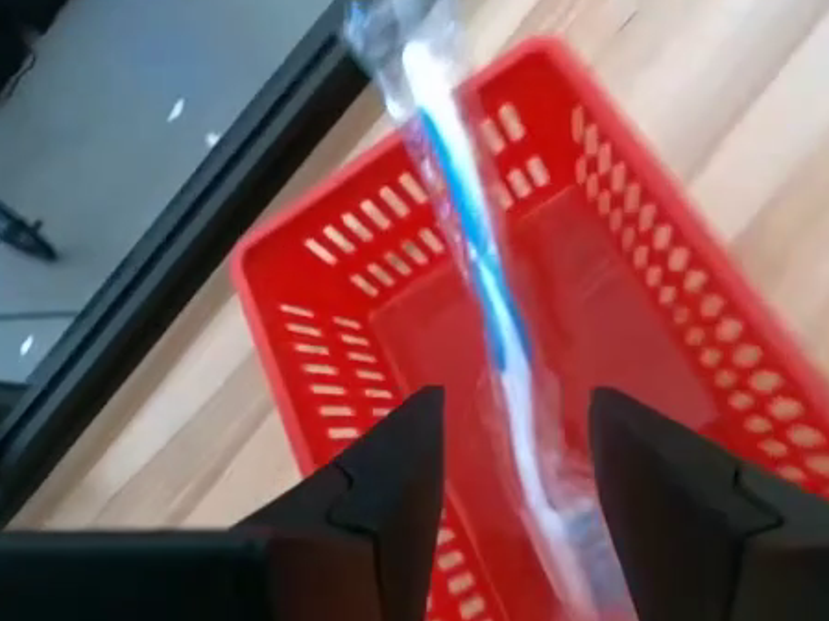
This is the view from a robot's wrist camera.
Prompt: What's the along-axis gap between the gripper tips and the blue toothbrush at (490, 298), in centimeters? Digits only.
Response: 5.0

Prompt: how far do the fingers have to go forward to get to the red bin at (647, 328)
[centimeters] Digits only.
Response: 7.5

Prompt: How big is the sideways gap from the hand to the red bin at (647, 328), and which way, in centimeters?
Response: 4.5 to the right

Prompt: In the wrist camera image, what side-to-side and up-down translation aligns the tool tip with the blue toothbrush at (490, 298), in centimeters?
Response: 0.4 to the left, then 0.7 up

